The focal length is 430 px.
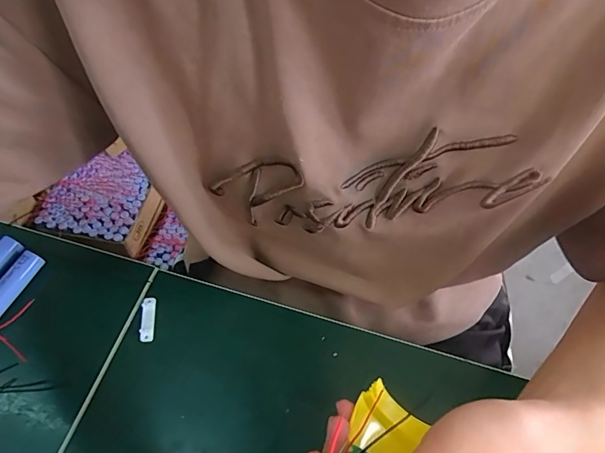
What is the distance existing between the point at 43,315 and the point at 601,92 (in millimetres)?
404

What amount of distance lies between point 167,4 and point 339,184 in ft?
0.427

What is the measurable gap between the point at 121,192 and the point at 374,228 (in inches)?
31.29

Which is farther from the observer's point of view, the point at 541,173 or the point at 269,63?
the point at 541,173

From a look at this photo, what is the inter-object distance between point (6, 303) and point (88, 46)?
0.252 m

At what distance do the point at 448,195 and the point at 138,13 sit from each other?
0.194 metres

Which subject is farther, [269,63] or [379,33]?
[269,63]

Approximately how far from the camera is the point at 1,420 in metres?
0.301

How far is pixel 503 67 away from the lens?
0.207m

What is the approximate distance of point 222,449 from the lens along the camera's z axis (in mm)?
298

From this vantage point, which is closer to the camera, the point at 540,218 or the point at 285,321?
the point at 540,218

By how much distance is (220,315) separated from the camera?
35.0cm

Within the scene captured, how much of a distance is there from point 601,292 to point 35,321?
1.438ft

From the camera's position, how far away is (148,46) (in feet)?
0.694

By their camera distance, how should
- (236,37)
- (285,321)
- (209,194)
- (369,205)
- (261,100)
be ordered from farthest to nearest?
(285,321) → (209,194) → (369,205) → (261,100) → (236,37)

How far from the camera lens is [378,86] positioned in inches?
8.22

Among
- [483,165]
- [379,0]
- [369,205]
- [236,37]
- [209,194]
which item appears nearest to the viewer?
[379,0]

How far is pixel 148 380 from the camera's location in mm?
320

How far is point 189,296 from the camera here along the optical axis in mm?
362

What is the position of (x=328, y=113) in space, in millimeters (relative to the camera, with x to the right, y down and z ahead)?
(14, -61, 233)

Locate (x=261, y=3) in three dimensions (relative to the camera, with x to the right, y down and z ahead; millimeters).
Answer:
(-18, -97, 190)

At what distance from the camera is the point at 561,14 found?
7.40 inches

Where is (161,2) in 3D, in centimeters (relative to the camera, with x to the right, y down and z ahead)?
(-6.3, -10.0, 19.3)
